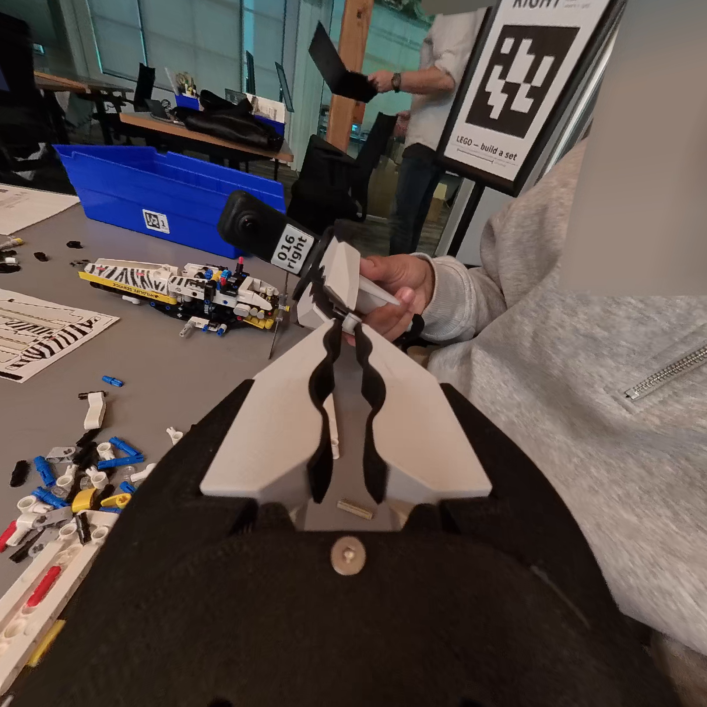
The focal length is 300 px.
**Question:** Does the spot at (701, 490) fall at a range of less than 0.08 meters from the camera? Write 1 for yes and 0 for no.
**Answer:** 0

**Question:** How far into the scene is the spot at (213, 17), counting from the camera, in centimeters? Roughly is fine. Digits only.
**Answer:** 493

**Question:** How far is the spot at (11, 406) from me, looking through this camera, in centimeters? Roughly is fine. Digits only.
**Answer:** 22

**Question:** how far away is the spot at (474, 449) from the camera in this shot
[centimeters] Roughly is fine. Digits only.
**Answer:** 7

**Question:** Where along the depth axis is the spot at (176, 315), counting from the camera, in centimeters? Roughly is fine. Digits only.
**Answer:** 34

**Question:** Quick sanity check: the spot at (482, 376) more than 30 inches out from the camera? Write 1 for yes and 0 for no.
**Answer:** 0

